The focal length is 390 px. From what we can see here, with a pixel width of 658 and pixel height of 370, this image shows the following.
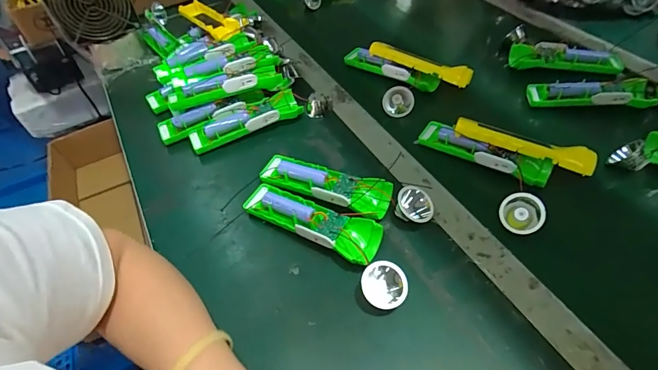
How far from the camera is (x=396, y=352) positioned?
0.357m

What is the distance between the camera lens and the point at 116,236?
0.342m

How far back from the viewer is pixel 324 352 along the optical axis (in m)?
0.364

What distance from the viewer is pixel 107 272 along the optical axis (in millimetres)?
300

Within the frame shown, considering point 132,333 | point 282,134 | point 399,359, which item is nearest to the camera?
point 132,333

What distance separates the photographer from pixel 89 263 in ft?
0.932

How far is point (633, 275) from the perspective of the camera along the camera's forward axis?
0.488 m

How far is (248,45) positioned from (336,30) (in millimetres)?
377

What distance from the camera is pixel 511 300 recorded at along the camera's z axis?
38.1 centimetres

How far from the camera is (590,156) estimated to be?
460 millimetres

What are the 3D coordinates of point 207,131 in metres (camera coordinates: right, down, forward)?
(-0.171, -0.075, 0.544)

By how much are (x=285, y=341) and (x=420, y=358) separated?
0.127 metres

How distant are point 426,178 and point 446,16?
1.092m

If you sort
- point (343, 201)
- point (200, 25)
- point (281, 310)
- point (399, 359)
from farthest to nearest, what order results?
point (200, 25), point (343, 201), point (281, 310), point (399, 359)

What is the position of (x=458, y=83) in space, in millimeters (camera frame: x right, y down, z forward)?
(198, -155, 591)

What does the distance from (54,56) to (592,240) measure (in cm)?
115.7

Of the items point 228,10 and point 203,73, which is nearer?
point 203,73

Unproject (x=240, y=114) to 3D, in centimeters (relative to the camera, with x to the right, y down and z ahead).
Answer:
(-12.6, -10.1, 55.1)

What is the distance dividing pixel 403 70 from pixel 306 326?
0.412 meters

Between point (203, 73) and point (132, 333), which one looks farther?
point (203, 73)

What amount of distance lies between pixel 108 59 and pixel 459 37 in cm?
114.6

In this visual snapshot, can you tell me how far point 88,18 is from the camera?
0.647 metres

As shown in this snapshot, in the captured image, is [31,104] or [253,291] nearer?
[253,291]
